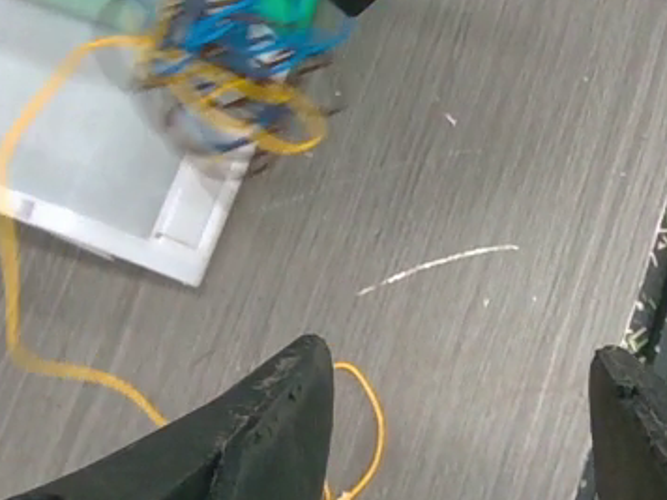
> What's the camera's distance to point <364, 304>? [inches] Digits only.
15.3
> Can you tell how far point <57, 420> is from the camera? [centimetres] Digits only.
39.7
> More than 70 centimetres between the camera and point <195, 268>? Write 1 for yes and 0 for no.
0
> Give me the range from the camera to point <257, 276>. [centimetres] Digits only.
39.8
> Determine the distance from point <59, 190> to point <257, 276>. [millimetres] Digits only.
106
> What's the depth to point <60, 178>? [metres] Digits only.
0.419
